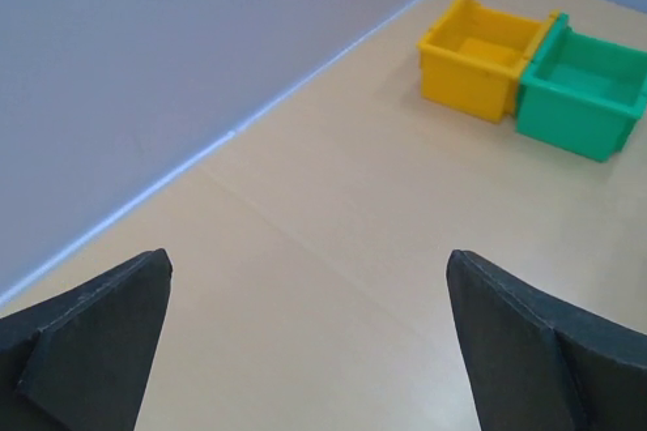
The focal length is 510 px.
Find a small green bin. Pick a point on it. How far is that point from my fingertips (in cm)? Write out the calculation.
Where the fingertips would meet: pixel (307, 260), depth ~ 14.9 cm
Small green bin: pixel (583, 106), depth ~ 51.1 cm
Ahead = object depth - fingertip depth = 51.1 - 14.9 = 36.2 cm
Right of the fingertips ~ 26.3 cm
Down from the fingertips ~ -11.5 cm
Total distance = sqrt(ahead**2 + right**2 + down**2) = sqrt(36.2**2 + 26.3**2 + (-11.5)**2) = 46.2 cm
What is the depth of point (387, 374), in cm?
42.2
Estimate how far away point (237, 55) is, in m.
0.55
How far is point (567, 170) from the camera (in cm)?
54.8
